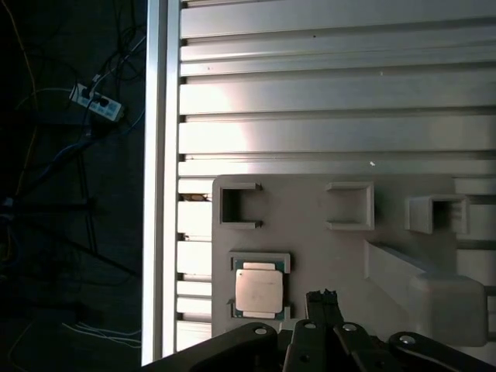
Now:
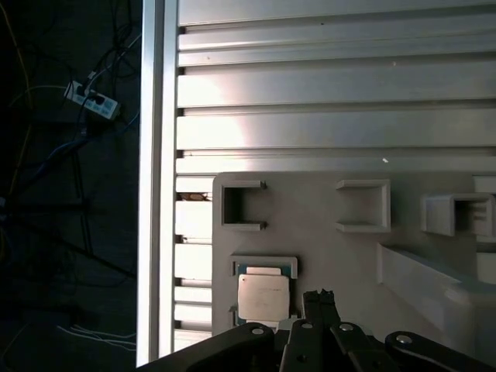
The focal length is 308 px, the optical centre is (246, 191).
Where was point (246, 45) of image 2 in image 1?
[246, 56]
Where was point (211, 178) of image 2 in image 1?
[211, 180]
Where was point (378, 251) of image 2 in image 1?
[365, 248]
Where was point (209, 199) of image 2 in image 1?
[209, 200]
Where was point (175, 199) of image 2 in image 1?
[177, 200]
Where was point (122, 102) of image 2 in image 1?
[126, 104]
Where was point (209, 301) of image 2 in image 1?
[209, 294]
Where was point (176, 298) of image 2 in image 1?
[178, 292]
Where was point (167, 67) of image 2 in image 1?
[170, 76]
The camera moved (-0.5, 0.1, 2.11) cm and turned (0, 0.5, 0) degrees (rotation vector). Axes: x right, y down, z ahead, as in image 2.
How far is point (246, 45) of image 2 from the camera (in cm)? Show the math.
Same point in image 1: (246, 56)
Lens distortion: small
Without the rotation = (246, 56) rotated by (0, -0.5, 0) degrees = (243, 56)
Shift in y = 56 - 45 = 11 px
Pixels from centre = 56 - 191 = -135 px
Depth = (focal length * move down - pixels from centre * move ahead) / shift = (308 * 0.1 - (-135) * 2.11) / 11 = (30.8 - (-284.85)) / 11 = 315.65 / 11 = 28.7 cm
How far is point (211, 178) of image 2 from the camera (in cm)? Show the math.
Same point in image 1: (211, 180)
Lens distortion: small
Without the rotation = (211, 180) rotated by (0, -0.5, 0) degrees = (208, 180)
Shift in x = 208 - 211 = -3 px, too small to triangulate
Estimated depth ≈ 28.2 cm
